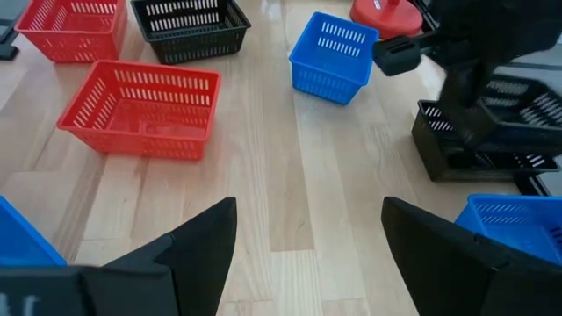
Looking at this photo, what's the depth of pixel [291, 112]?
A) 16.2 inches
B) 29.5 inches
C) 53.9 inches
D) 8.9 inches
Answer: A
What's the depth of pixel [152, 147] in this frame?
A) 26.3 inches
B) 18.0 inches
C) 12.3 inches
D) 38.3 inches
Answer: C
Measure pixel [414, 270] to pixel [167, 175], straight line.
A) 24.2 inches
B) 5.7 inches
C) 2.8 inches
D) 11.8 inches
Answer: D
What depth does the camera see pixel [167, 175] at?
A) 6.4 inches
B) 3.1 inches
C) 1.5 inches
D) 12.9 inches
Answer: D
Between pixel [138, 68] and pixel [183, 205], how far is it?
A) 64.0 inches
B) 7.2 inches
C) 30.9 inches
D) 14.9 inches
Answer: B
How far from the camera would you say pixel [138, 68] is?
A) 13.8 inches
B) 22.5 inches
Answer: A
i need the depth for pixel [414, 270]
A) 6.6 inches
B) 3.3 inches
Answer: B
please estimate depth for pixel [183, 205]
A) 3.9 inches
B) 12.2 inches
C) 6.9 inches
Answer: B
